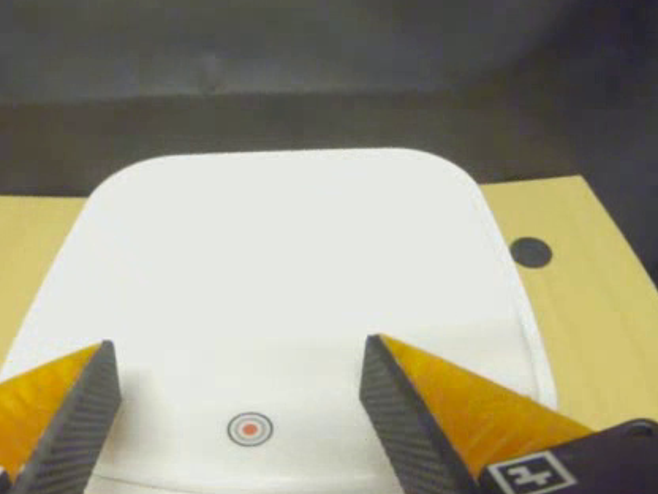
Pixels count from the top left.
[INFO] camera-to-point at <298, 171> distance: 260 mm
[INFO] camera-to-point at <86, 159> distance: 629 mm
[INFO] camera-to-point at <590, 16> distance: 462 mm
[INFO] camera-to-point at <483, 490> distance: 84 mm
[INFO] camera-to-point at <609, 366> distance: 461 mm
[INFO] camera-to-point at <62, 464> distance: 98 mm
